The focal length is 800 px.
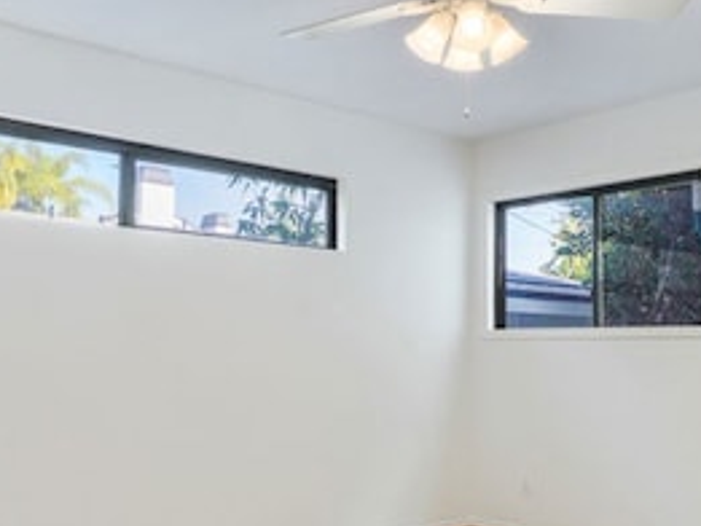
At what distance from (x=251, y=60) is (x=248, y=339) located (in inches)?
52.7

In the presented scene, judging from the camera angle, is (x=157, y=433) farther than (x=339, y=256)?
No

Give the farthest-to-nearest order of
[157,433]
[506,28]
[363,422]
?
[363,422] > [157,433] > [506,28]

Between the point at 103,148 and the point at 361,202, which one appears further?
the point at 361,202

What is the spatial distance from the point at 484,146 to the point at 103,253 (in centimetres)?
259

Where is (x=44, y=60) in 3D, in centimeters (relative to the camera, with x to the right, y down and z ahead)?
(-128, -83, 374)

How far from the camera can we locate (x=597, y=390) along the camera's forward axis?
4405 mm

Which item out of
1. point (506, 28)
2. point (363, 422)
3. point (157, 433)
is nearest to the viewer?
point (506, 28)

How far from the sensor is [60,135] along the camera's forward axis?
12.5 feet

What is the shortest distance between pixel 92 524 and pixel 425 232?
2549 millimetres

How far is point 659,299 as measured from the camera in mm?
4274

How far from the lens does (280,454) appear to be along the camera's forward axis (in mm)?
4203

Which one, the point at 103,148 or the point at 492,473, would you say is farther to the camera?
the point at 492,473

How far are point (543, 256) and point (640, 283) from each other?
73cm

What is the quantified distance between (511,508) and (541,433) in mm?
541

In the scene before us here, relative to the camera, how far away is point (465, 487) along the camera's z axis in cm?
504

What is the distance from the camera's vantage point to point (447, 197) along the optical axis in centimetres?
517

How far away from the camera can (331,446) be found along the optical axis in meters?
4.41

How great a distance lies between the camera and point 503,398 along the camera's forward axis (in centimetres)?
493

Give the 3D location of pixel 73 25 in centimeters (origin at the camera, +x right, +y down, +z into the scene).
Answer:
(-112, -95, 365)

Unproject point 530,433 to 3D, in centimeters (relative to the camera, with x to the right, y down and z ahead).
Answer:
(111, 105, 473)

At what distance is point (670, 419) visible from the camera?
159 inches

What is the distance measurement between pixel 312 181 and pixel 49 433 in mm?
1958
